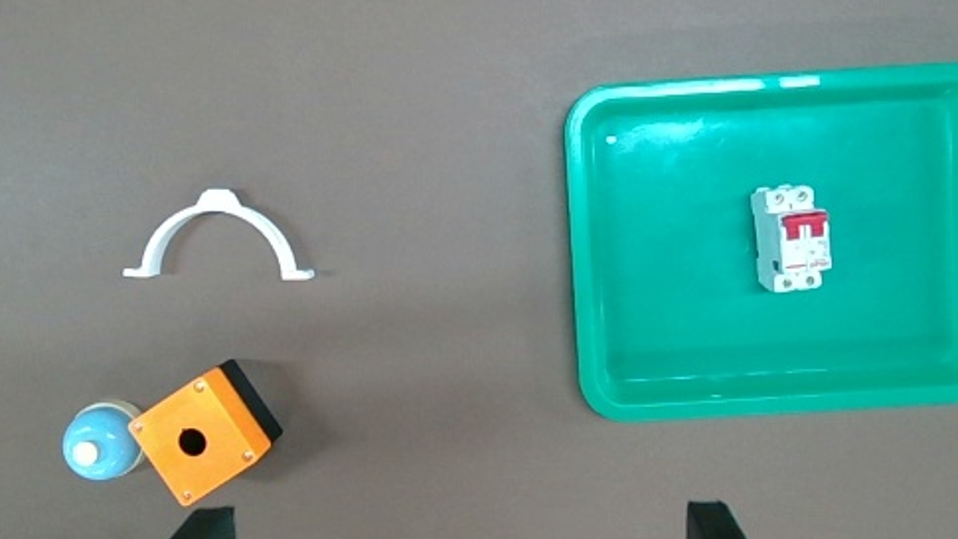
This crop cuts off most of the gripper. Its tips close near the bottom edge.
<question>how far ahead of the gripper tips is the breaker at (x=791, y=228) along its axis
Tell me briefly.</question>
<answer>38.5 centimetres in the pointing direction.</answer>
<question>State the up/down offset of the breaker at (x=791, y=228) from the gripper's pointing line in the gripper's frame. Answer in a sentence.</question>
<answer>Move 2.4 centimetres up.</answer>
<question>How far apart sideways are the gripper tips and the breaker at (x=791, y=228), and in what direction? Answer in a sentence.</question>
<answer>It comes to 21.3 centimetres to the right.</answer>
